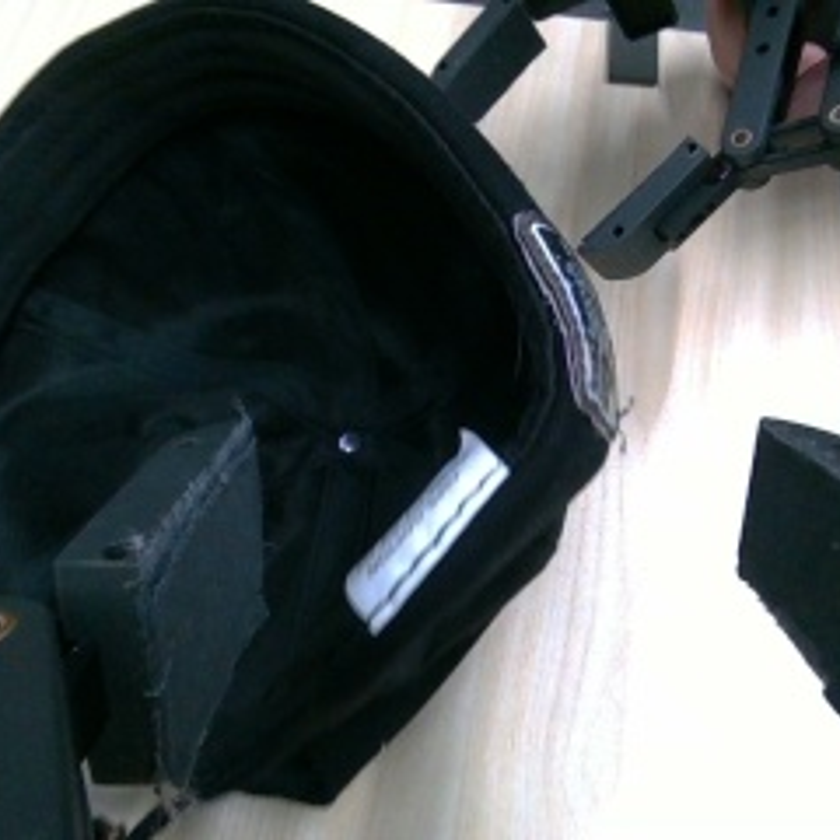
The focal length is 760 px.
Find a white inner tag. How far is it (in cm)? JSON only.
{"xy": [393, 568], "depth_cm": 11.1}
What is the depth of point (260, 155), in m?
0.220
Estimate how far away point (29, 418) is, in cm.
23.5
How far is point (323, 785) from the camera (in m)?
0.179
